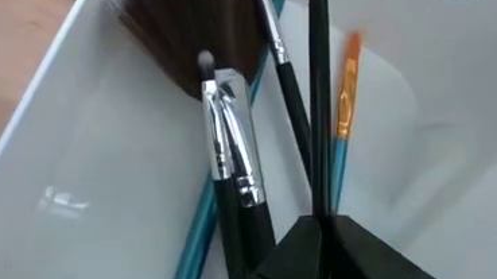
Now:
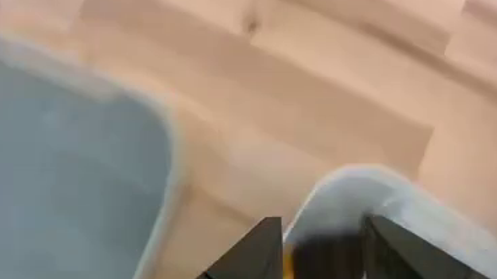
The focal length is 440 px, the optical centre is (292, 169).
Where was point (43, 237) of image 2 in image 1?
out of view
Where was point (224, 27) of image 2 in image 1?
out of view
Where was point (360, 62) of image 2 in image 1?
out of view
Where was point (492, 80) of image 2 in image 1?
out of view
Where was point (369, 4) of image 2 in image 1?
out of view
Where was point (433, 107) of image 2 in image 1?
out of view
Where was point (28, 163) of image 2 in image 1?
out of view
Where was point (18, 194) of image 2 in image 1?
out of view
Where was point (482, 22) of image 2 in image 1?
out of view
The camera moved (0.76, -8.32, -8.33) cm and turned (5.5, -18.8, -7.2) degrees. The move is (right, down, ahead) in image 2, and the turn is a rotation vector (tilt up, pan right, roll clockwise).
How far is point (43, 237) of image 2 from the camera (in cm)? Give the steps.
In image 1: out of view, so can't triangulate
Estimated depth ≈ 23.9 cm
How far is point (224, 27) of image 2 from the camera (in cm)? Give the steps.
In image 1: out of view, so can't triangulate
Estimated depth ≈ 25.8 cm
